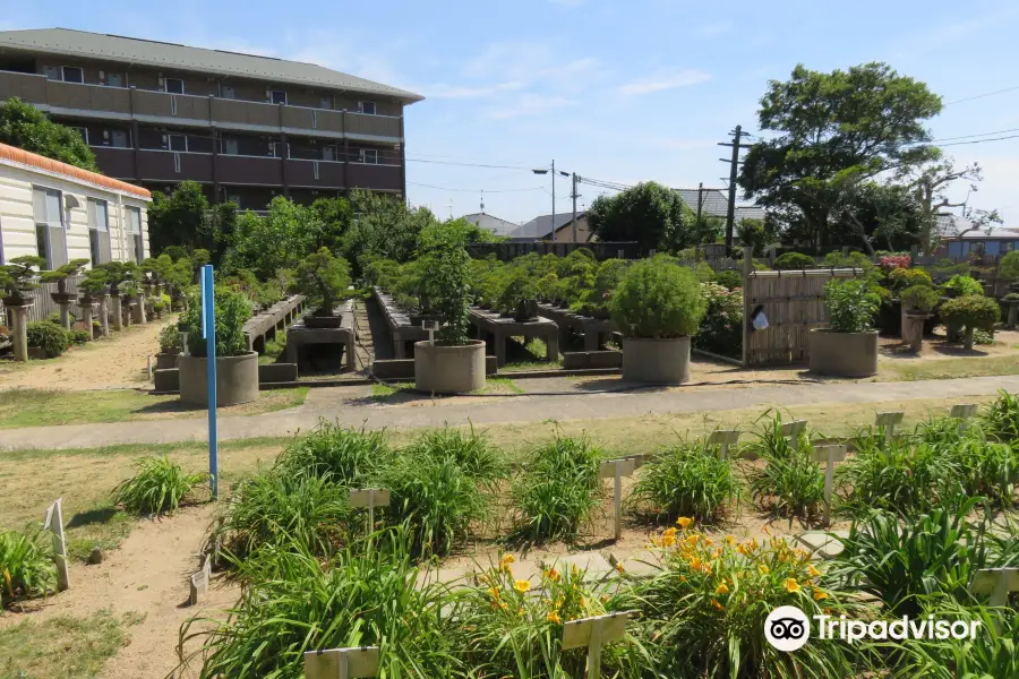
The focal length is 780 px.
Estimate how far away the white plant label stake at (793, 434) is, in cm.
634.8
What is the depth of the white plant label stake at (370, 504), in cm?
469.9
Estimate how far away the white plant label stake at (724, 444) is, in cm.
592.0
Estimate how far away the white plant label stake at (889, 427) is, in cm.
640.6
